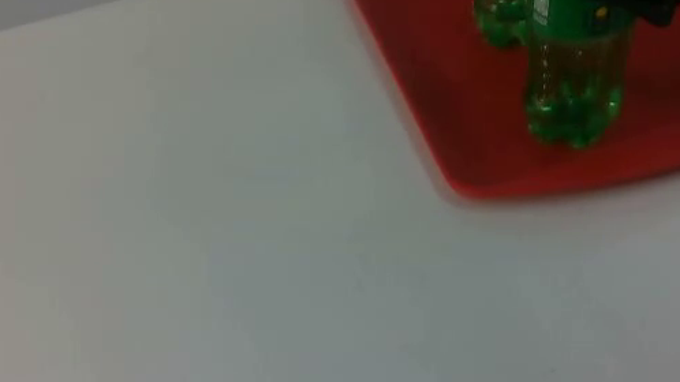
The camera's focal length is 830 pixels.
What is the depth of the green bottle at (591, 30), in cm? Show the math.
Real span ≈ 5.8 cm
Edge pixels: (532, 26), (631, 33)
Span in pixels = √((631 - 532)² + (33 - 26)²) = 99 px
Distance from the camera = focal length · real span / span in pixels = 830 · 5.8 / 99 = 48.6 cm
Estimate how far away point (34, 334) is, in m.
0.499
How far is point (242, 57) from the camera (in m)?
0.665
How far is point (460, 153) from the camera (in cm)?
57.1
